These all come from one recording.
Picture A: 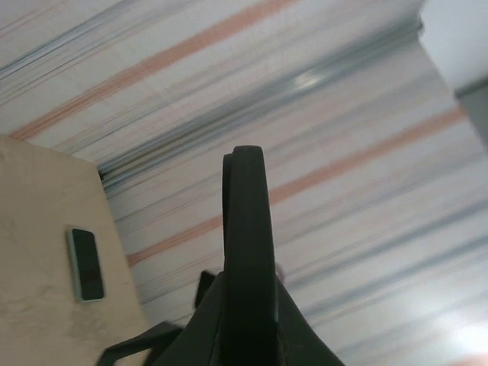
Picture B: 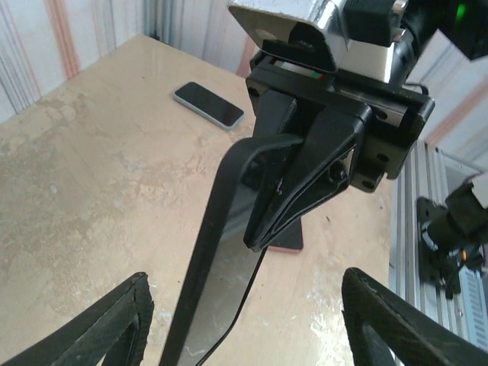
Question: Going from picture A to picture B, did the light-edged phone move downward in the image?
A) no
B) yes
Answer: A) no

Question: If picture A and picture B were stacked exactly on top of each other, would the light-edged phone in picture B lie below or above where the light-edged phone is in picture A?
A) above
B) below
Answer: A) above

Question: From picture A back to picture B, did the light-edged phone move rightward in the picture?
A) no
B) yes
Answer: B) yes

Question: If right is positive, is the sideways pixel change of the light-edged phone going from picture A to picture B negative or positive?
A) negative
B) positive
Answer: B) positive

